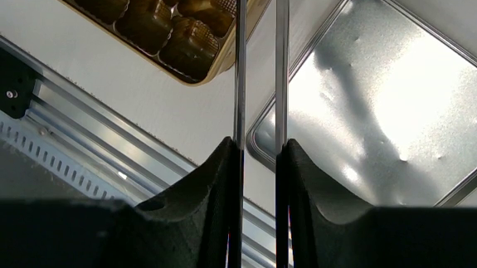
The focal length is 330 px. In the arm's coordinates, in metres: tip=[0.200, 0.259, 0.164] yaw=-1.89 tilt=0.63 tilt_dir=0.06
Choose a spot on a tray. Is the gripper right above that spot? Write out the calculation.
Tray: pixel (396, 113)
Going straight down, the gripper lands at: (306, 78)
Offset right in the picture: about 0.079 m
Offset up in the picture: about -0.025 m
Picture right, in the arm's axes = (cos(yaw), sin(yaw)) = (cos(-1.89), sin(-1.89)) = (-0.314, -0.949)
Picture up, in the arm's axes = (-sin(yaw), cos(yaw)) = (0.949, -0.314)
Move = offset right * picture right + offset up * picture up = 0.079 * (-0.314, -0.949) + (-0.025) * (0.949, -0.314) = (-0.049, -0.067) m
New position = tip + move = (0.200, 0.259) + (-0.049, -0.067) = (0.151, 0.192) m
Distance to move = sqrt((-0.049)^2 + (-0.067)^2) = 0.083 m
Lined up (within 0.02 m)? 0.083 >= 0.02, so no
